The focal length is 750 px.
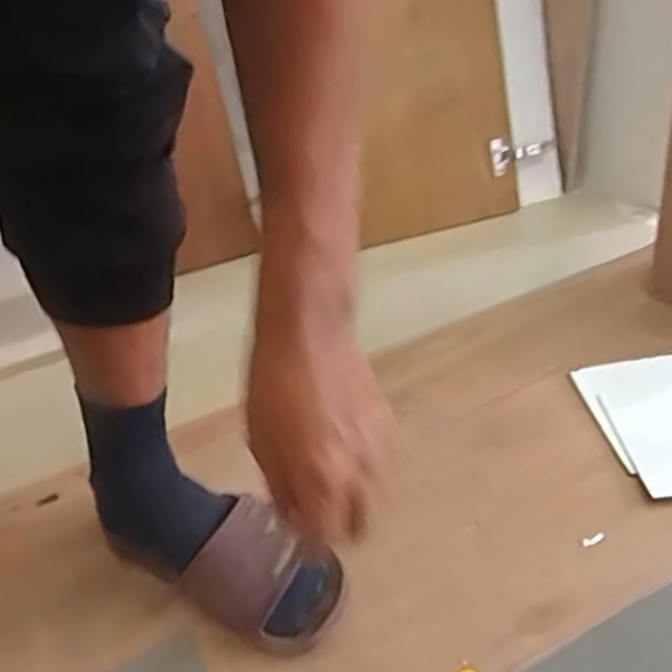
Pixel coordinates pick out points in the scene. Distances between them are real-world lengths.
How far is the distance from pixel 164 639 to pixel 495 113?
1056 millimetres

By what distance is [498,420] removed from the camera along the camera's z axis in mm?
726

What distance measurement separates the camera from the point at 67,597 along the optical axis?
632mm

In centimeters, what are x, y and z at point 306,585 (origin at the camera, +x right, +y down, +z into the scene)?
(-2.0, 19.6, 59.0)

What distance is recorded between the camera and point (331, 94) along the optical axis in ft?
1.174

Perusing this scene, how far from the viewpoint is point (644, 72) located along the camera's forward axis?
1.159 m

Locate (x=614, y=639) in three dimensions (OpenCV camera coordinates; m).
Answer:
(0.206, 0.223, 0.535)

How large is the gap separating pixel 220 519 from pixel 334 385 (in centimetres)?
26.5

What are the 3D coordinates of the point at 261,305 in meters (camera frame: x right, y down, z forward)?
(-0.038, -0.016, 0.403)

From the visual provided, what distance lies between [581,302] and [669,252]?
1.031 feet

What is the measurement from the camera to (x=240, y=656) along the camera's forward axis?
558 millimetres

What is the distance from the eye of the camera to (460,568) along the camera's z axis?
61.4 cm

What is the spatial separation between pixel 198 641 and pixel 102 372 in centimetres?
21.4

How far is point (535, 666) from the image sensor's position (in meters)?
0.530

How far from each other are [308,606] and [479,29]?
1058 mm

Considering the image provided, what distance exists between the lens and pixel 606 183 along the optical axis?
1316 mm

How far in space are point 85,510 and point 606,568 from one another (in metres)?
0.464

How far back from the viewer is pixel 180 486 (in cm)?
62.2
